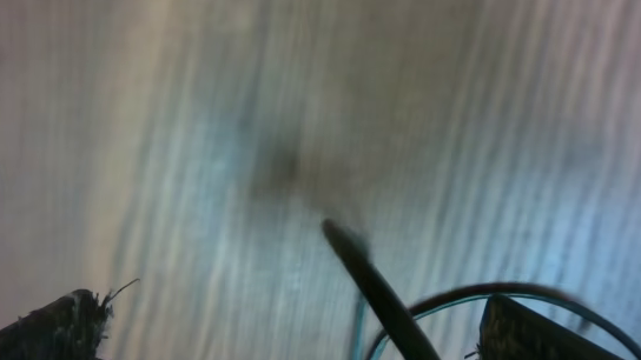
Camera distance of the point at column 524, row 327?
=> About 81 mm.
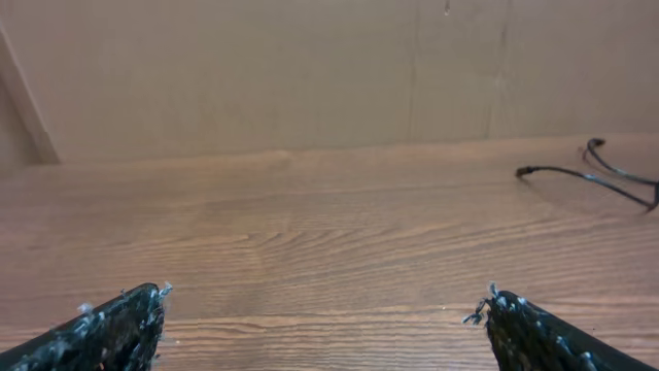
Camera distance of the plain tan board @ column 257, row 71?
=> About 572 mm.
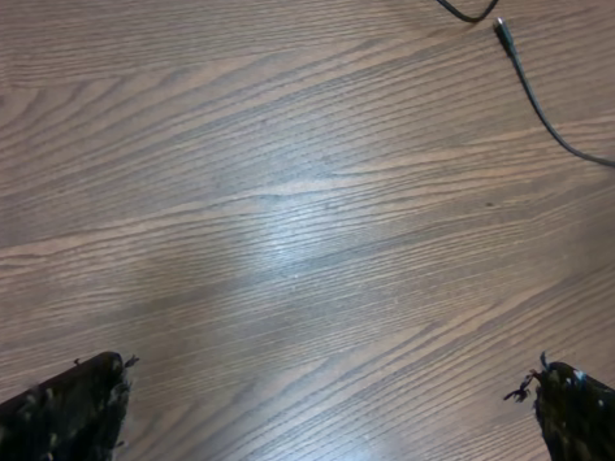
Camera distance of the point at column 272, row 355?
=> About 379 mm.
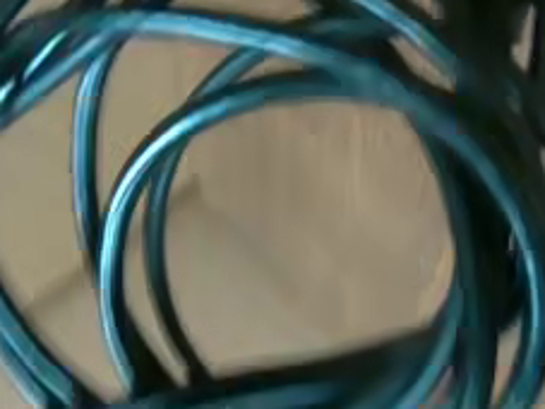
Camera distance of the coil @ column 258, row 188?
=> About 941 mm.
